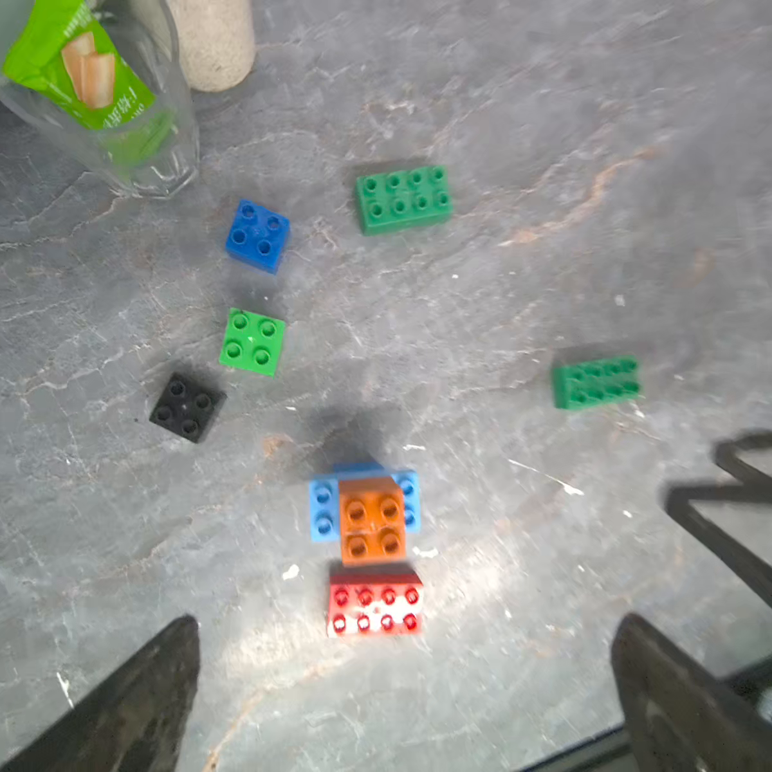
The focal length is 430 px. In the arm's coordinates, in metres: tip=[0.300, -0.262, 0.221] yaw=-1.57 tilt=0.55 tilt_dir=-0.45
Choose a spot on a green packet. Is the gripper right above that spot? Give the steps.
Green packet: pixel (76, 65)
Spot straight below the gripper: (339, 509)
Offset right in the picture ≈ -0.124 m
Offset up in the picture ≈ 0.203 m
Picture right, in the arm's axes = (cos(yaw), sin(yaw)) = (cos(-1.57), sin(-1.57)) = (0.001, -1.000)
Picture up, in the arm's axes = (-sin(yaw), cos(yaw)) = (1.000, 0.001)
Move = offset right * picture right + offset up * picture up = -0.124 * (0.001, -1.000) + 0.203 * (1.000, 0.001) = (0.203, 0.124) m
New position = tip + move = (0.300, -0.262) + (0.203, 0.124) = (0.503, -0.138) m
Length of the move = sqrt(0.203^2 + 0.124^2) = 0.238 m
Lined up (within 0.02 m)? 0.238 >= 0.02, so no
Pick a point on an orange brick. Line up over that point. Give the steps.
Orange brick: pixel (372, 522)
Spot straight below the gripper: (339, 509)
Offset right in the picture ≈ 0.017 m
Offset up in the picture ≈ -0.008 m
Picture right, in the arm's axes = (cos(yaw), sin(yaw)) = (cos(-1.57), sin(-1.57)) = (0.001, -1.000)
Picture up, in the arm's axes = (-sin(yaw), cos(yaw)) = (1.000, 0.001)
Move = offset right * picture right + offset up * picture up = 0.017 * (0.001, -1.000) + (-0.008) * (1.000, 0.001) = (-0.008, -0.017) m
New position = tip + move = (0.300, -0.262) + (-0.008, -0.017) = (0.292, -0.279) m
Length of the move = sqrt((-0.008)^2 + (-0.017)^2) = 0.019 m
Lined up before the move (within 0.02 m)? 0.019 < 0.02, so yes
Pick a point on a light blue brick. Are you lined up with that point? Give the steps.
Light blue brick: pixel (324, 513)
Spot straight below the gripper: (339, 509)
Offset right in the picture ≈ -0.003 m
Offset up in the picture ≈ -0.011 m
Picture right, in the arm's axes = (cos(yaw), sin(yaw)) = (cos(-1.57), sin(-1.57)) = (0.001, -1.000)
Picture up, in the arm's axes = (-sin(yaw), cos(yaw)) = (1.000, 0.001)
Move = offset right * picture right + offset up * picture up = -0.003 * (0.001, -1.000) + (-0.011) * (1.000, 0.001) = (-0.011, 0.003) m
New position = tip + move = (0.300, -0.262) + (-0.011, 0.003) = (0.289, -0.259) m
Length of the move = sqrt((-0.011)^2 + 0.003^2) = 0.011 m
Lined up (within 0.02 m)? 0.011 < 0.02, so yes
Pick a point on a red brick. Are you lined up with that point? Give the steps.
Red brick: pixel (376, 609)
Spot straight below the gripper: (339, 509)
Offset right in the picture ≈ 0.034 m
Offset up in the picture ≈ -0.082 m
Picture right, in the arm's axes = (cos(yaw), sin(yaw)) = (cos(-1.57), sin(-1.57)) = (0.001, -1.000)
Picture up, in the arm's axes = (-sin(yaw), cos(yaw)) = (1.000, 0.001)
Move = offset right * picture right + offset up * picture up = 0.034 * (0.001, -1.000) + (-0.082) * (1.000, 0.001) = (-0.082, -0.034) m
New position = tip + move = (0.300, -0.262) + (-0.082, -0.034) = (0.218, -0.296) m
Length of the move = sqrt((-0.082)^2 + (-0.034)^2) = 0.089 m
Lined up (within 0.02 m)? 0.089 >= 0.02, so no
